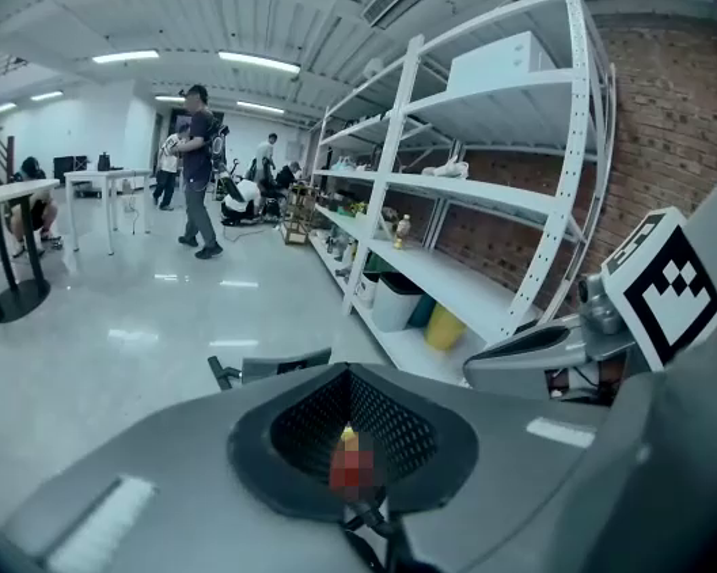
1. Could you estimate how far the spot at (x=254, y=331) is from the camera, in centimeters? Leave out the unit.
109.7
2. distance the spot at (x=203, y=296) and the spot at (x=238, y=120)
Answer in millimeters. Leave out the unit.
5329
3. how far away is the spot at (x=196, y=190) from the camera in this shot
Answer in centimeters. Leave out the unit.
140.7
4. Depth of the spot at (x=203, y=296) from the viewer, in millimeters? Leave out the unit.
1186
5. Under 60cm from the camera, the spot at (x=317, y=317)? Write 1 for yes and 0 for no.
0
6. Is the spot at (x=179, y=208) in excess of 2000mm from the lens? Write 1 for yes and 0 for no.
1
